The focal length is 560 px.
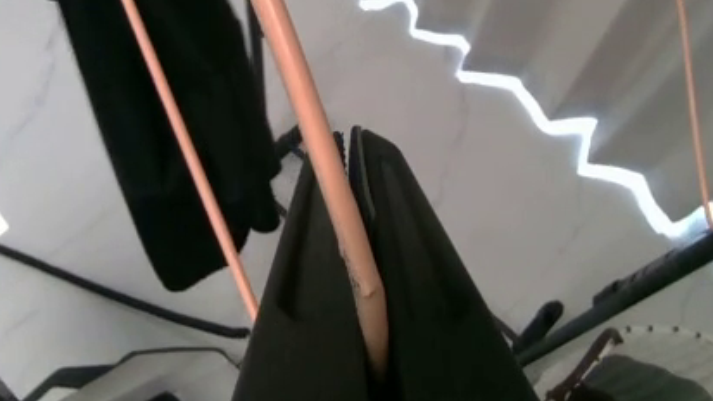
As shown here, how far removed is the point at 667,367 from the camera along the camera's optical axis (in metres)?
0.968

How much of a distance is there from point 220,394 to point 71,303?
0.497 meters

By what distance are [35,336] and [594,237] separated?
1.298 m

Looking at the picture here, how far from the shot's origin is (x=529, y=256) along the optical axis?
4.513ft

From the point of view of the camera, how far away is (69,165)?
4.364ft

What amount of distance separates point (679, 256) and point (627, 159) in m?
0.722

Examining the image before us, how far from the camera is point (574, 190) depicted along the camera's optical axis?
1.441 m

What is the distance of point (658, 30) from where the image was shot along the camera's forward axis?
1.090 m

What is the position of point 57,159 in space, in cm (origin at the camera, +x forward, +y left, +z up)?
(133.4, 75.1, 10.1)

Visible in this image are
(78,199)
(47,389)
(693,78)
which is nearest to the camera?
(47,389)

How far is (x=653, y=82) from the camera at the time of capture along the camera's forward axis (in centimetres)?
116.3

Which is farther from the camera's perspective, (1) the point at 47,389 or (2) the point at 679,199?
(2) the point at 679,199

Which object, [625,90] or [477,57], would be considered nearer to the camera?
[625,90]

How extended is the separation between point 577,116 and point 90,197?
1.181m

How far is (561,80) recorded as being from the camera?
4.295ft

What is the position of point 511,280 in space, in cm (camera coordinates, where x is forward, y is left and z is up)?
(135.0, -35.4, -18.3)

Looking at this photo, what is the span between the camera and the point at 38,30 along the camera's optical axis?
1482mm

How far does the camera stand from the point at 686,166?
1.232m

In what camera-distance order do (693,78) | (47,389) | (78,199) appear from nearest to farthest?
(47,389) → (693,78) → (78,199)

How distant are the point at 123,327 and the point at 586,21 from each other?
117.3 cm

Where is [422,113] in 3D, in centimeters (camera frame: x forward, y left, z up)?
(151.2, -17.1, 23.5)

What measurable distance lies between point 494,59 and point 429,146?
269mm

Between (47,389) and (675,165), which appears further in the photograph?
(675,165)
